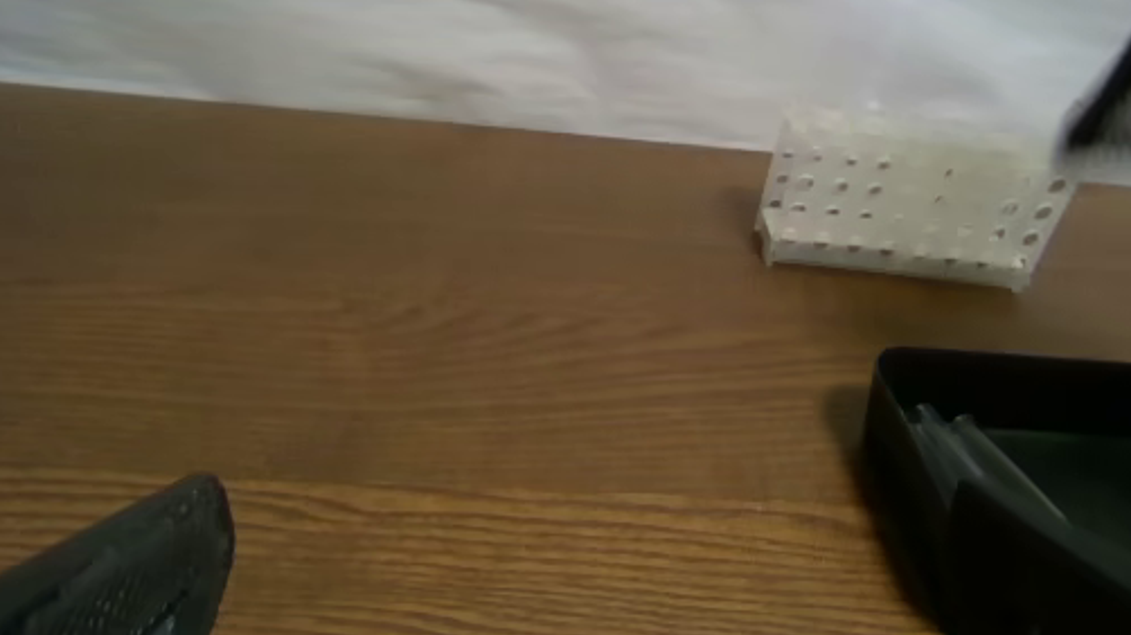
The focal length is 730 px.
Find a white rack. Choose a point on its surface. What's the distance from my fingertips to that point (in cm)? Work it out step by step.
Where the fingertips would meet: pixel (584, 520), depth ~ 9.7 cm
White rack: pixel (924, 201), depth ~ 46.4 cm
Forward = object depth - fingertip depth = 46.4 - 9.7 = 36.7 cm
Right of the fingertips ~ 21.7 cm
Down from the fingertips ~ -6.8 cm
Distance = sqrt(forward**2 + right**2 + down**2) = sqrt(36.7**2 + 21.7**2 + (-6.8)**2) = 43.2 cm
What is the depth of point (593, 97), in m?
0.619
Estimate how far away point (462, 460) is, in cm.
31.4
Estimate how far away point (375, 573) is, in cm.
26.5
